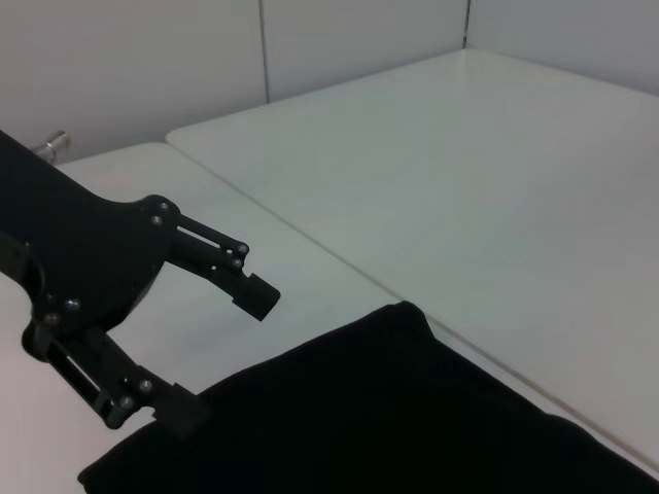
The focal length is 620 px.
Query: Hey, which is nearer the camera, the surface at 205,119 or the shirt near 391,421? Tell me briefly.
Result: The nearer one is the shirt near 391,421.
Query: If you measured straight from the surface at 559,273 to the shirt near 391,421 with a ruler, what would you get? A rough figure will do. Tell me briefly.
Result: Around 0.23 metres, point to point.
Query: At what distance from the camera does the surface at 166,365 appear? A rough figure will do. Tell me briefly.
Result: 0.43 metres from the camera.
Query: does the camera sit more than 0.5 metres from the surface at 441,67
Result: yes
